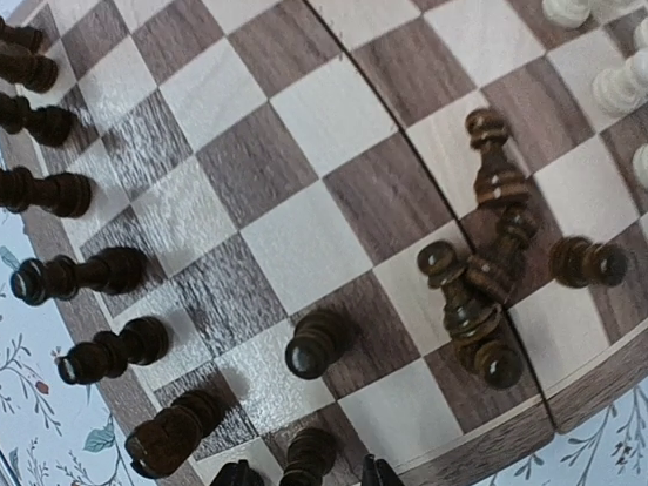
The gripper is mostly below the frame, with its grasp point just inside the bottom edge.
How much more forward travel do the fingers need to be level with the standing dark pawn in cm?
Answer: 1.4cm.
